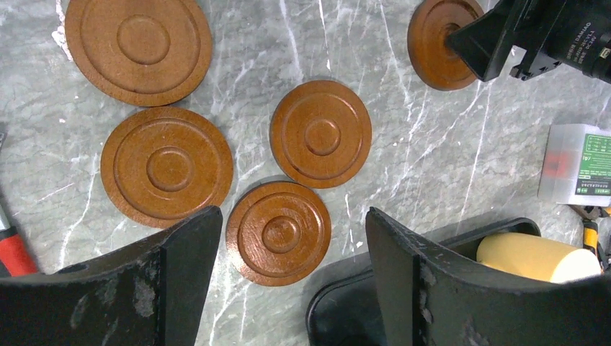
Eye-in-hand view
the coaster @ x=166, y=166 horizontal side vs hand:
Left
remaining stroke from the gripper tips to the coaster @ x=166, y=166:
10 cm
